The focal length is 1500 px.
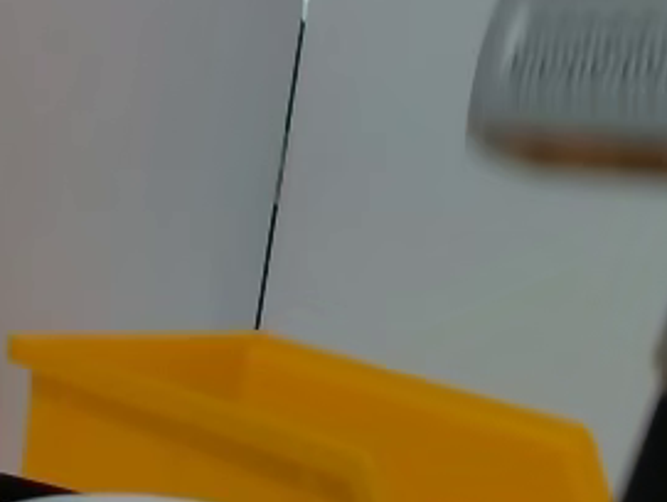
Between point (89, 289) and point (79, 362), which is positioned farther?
point (89, 289)

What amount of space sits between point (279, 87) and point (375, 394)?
36.6 cm

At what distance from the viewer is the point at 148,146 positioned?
0.828 metres

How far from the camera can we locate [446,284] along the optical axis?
943 millimetres

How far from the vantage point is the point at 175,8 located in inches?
32.66

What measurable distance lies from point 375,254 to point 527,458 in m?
0.370

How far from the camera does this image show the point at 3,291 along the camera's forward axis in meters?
0.726

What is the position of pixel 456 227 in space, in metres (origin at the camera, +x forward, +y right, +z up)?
(0.940, 0.077, 0.015)

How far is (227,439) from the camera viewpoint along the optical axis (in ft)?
1.639

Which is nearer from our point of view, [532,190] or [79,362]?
[79,362]

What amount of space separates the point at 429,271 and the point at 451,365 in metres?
0.061

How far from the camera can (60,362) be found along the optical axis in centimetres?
53.9

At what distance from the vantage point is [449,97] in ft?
3.083

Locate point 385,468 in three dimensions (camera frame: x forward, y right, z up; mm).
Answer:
(641, 22, -94)

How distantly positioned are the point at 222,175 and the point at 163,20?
0.124 m

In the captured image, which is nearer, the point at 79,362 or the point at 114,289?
the point at 79,362

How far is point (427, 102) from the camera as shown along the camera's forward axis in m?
0.945

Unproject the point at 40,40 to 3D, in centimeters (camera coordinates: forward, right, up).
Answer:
(72.2, -13.7, 9.8)

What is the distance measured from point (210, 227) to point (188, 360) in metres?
0.258

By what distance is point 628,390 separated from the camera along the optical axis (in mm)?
895

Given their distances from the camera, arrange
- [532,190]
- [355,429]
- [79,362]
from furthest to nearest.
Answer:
[532,190], [355,429], [79,362]

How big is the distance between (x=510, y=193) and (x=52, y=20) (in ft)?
1.049

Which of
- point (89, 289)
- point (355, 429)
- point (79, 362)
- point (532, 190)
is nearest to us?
point (79, 362)
